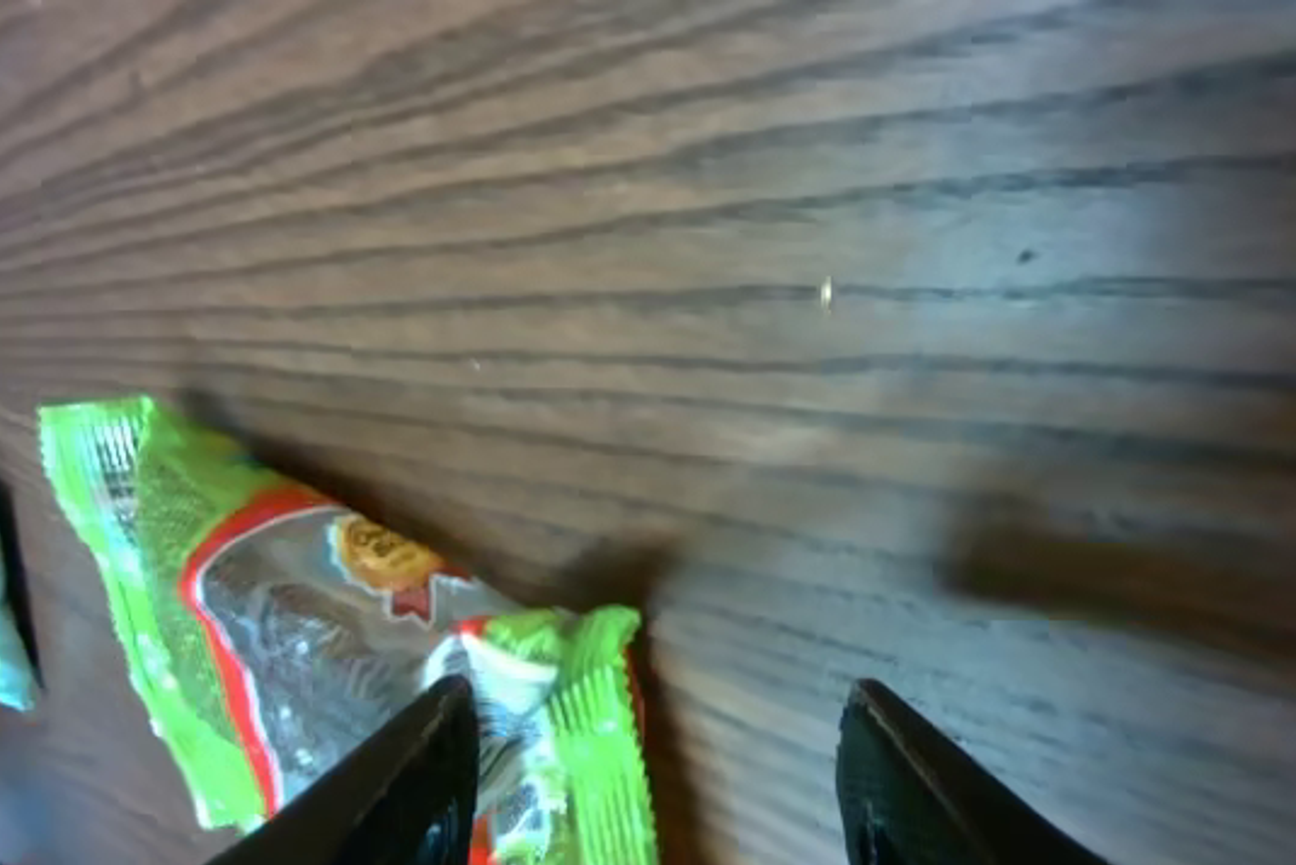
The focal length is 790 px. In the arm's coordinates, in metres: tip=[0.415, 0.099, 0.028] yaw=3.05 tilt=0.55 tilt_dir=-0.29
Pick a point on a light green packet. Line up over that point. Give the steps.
Light green packet: pixel (291, 616)
Going straight down, the gripper lands at: (769, 594)
Error right in the image ~ -0.085 m
Error up in the image ~ -0.018 m
Image right, in the arm's axes = (cos(yaw), sin(yaw)) = (cos(3.05), sin(3.05)) = (-0.996, 0.091)
Image up, in the arm's axes = (-sin(yaw), cos(yaw)) = (-0.091, -0.996)
Move = error right * image right + error up * image up = -0.085 * (-0.996, 0.091) + (-0.018) * (-0.091, -0.996) = (0.086, 0.010) m
Target = tip + move = (0.415, 0.099) + (0.086, 0.010) = (0.501, 0.109) m
Length of the move = sqrt(0.086**2 + 0.010**2) = 0.087 m
Lined up already (within 0.02 m)? 0.087 >= 0.02, so no
